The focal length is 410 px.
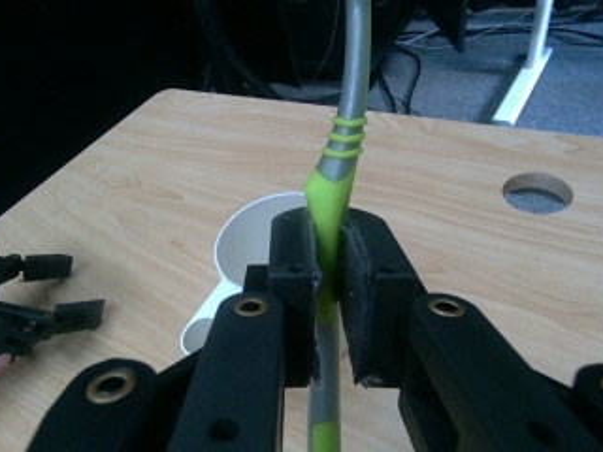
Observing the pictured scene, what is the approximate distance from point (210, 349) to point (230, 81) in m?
1.61

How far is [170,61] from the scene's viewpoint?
4.549 feet

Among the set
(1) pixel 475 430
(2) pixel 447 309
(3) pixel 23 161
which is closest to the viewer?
(1) pixel 475 430

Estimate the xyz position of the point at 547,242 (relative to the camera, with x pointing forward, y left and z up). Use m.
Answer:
(0.307, -0.180, -0.012)

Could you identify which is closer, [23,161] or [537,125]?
[23,161]

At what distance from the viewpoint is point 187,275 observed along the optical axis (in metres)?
0.36

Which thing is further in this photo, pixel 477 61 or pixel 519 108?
pixel 477 61

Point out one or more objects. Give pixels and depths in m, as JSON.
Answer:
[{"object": "toothbrush", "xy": [336, 177], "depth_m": 0.096}]

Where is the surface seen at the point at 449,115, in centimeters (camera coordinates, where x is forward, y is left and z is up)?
(142.9, -50.7, 38.0)

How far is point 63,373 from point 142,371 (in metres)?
0.32

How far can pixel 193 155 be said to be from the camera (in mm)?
499

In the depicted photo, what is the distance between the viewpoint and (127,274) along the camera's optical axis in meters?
0.38

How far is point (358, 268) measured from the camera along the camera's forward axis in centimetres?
8.4

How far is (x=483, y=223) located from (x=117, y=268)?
1.086 feet

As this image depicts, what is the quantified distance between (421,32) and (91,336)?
6.523ft

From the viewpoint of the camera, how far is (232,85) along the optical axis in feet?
5.12

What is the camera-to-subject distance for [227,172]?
460 millimetres

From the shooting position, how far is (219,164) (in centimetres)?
47.3
